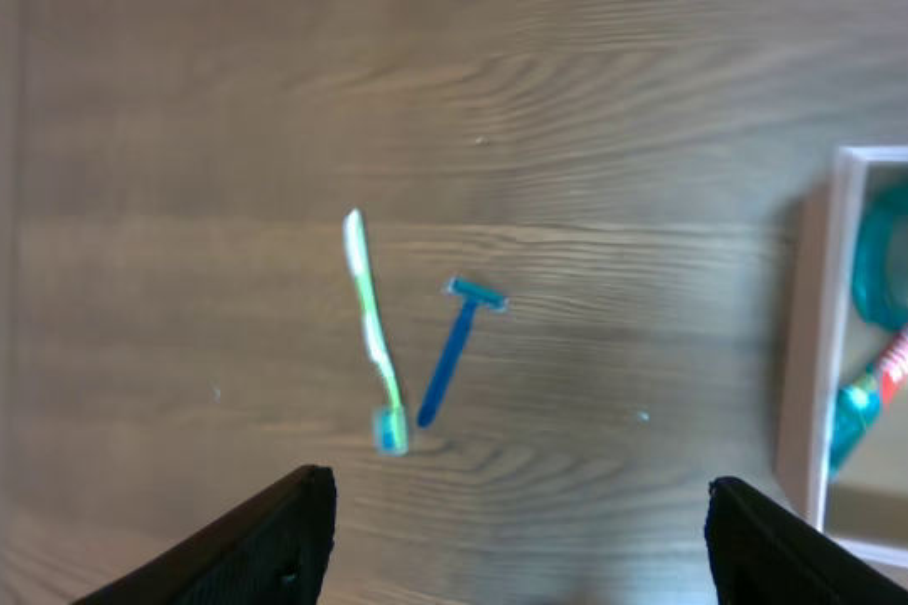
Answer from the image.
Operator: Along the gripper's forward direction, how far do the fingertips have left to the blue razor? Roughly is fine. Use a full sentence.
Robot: Projected onto the approach axis, the distance from the fingertips to the blue razor comes to 29 centimeters.
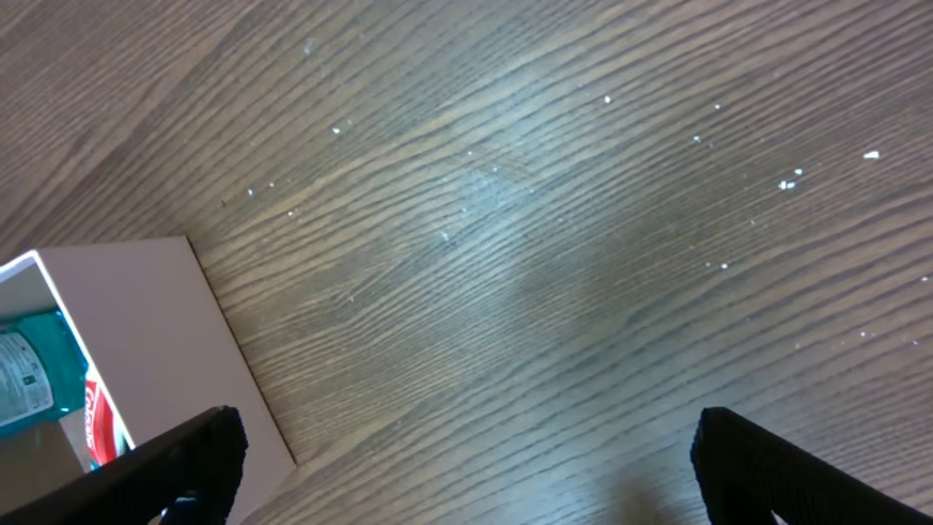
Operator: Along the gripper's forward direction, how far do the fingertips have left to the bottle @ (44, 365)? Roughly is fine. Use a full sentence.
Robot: Projected onto the approach axis, the distance from the fingertips to the bottle @ (44, 365) comes to 19 centimeters.
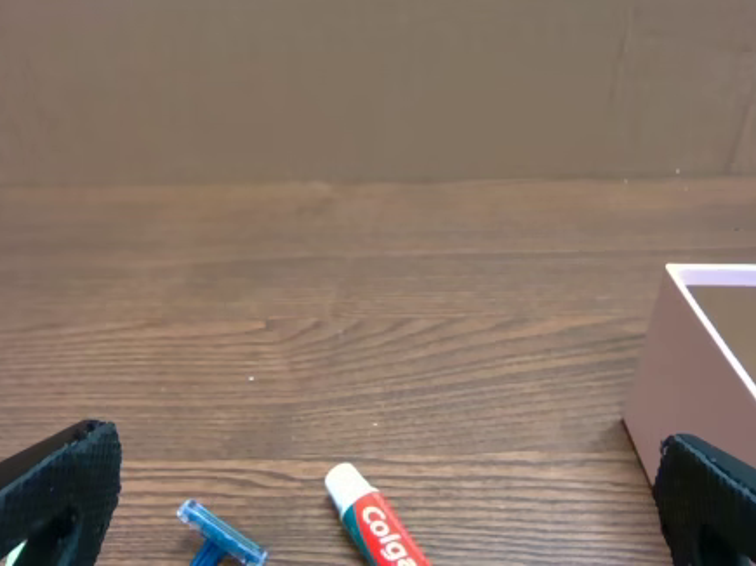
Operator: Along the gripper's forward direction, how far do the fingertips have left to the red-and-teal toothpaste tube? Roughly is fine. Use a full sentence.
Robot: Projected onto the approach axis, the distance from the fingertips to the red-and-teal toothpaste tube comes to 10 centimeters.
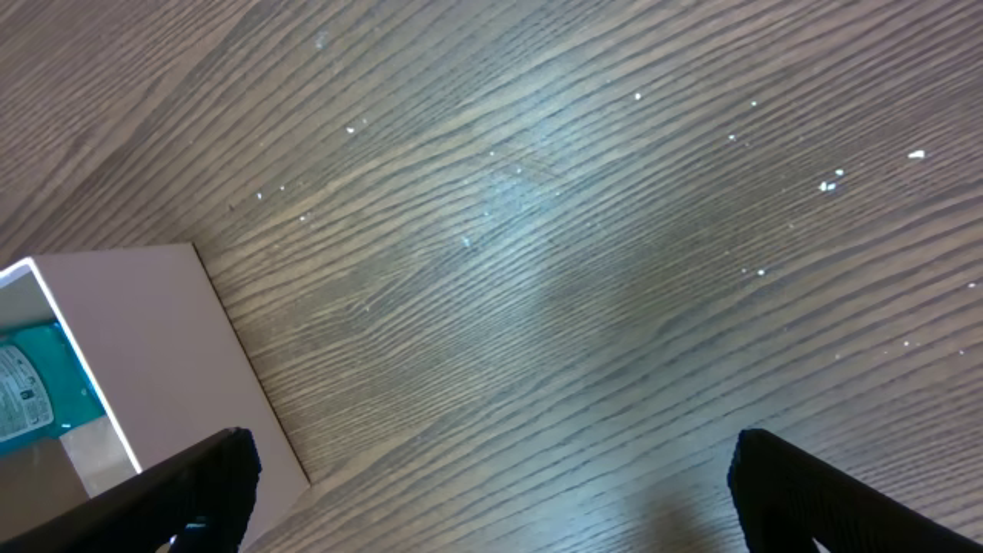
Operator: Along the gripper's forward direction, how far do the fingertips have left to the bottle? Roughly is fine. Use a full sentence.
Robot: Projected onto the approach axis, the distance from the fingertips to the bottle comes to 19 centimeters.
